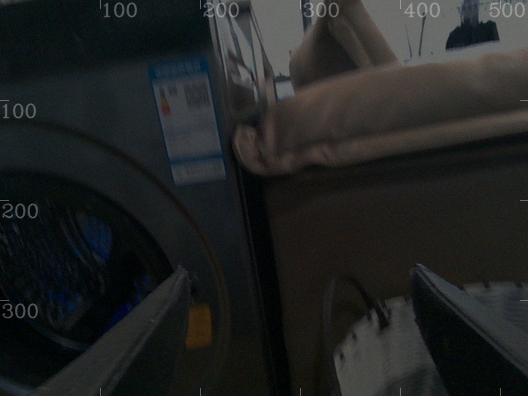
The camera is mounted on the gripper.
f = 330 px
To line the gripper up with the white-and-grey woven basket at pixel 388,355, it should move 15.1 centimeters to the right and 31.3 centimeters down.
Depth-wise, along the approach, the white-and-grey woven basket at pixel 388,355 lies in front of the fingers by 18.9 centimeters.
